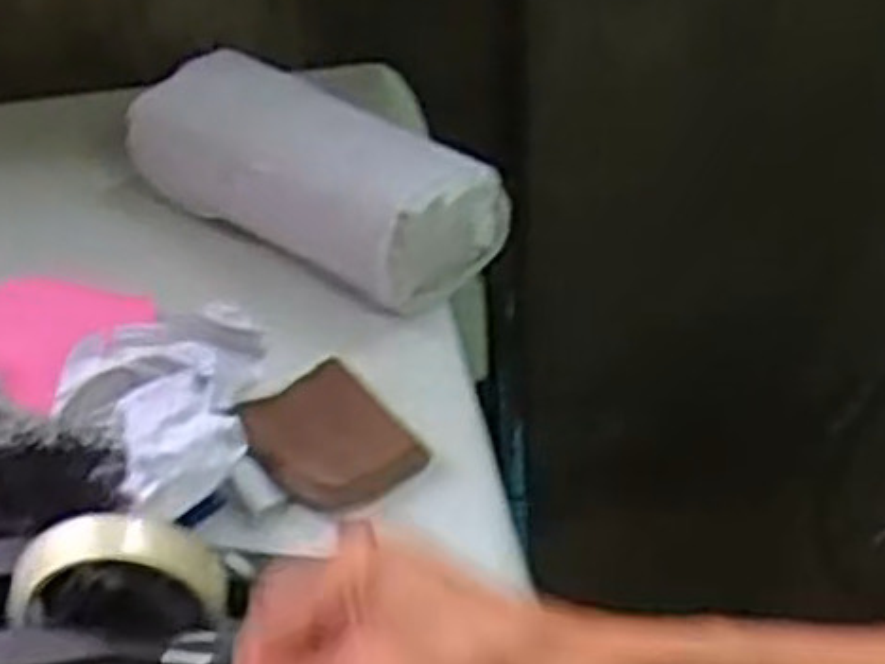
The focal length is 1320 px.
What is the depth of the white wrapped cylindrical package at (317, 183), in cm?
89.9
